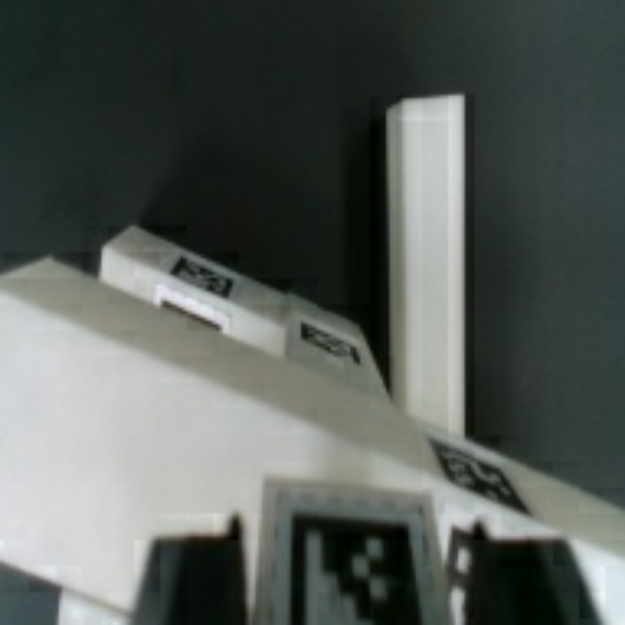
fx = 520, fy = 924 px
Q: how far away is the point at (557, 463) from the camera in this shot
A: It's roughly 20.9 cm from the lens.
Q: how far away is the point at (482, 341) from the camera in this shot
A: It's roughly 20.4 cm from the lens.
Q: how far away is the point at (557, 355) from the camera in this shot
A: It's roughly 20.5 cm from the lens.
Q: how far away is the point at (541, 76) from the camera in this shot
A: It's roughly 19.7 cm from the lens.
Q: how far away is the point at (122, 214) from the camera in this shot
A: It's roughly 19.6 cm from the lens.
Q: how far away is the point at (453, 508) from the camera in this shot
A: It's roughly 10.4 cm from the lens.
